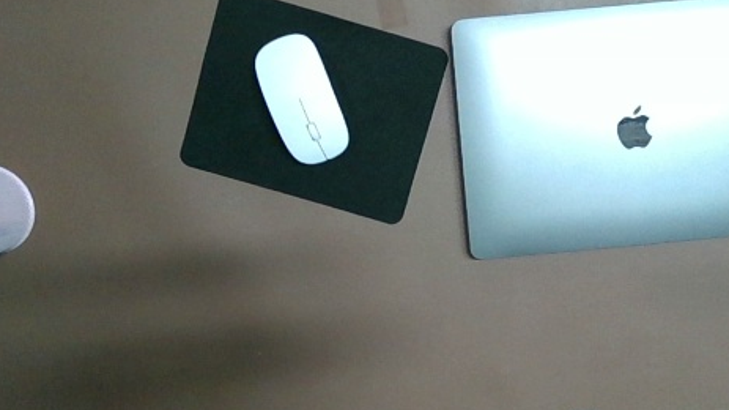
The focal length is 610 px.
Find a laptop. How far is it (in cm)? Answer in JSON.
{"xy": [636, 123], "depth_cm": 53.6}
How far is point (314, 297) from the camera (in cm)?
55.6
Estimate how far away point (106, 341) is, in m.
0.559
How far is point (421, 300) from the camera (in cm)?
55.8
